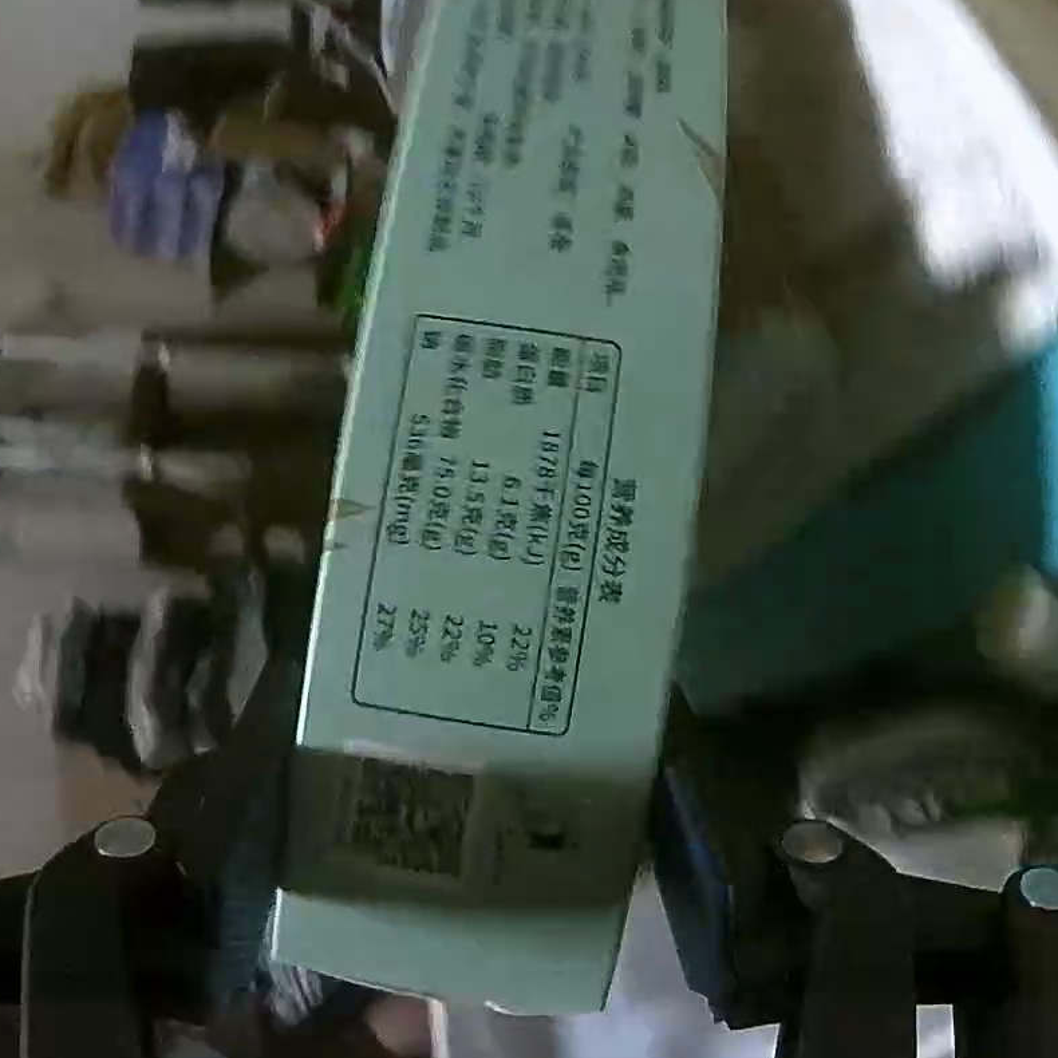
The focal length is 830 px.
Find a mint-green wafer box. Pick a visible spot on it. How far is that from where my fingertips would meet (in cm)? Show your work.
Where the fingertips would meet: at (470, 695), depth ~ 12.9 cm
Mint-green wafer box: at (522, 435), depth ~ 10.2 cm
Forward = object depth - fingertip depth = 10.2 - 12.9 = -2.7 cm
Right of the fingertips ~ 0.6 cm
Down from the fingertips ~ -4.0 cm
Straight-line distance = sqrt(forward**2 + right**2 + down**2) = sqrt((-2.7)**2 + 0.6**2 + (-4.0)**2) = 4.9 cm
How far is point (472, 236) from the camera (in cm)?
10.7
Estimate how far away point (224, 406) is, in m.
1.731
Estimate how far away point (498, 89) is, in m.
0.112
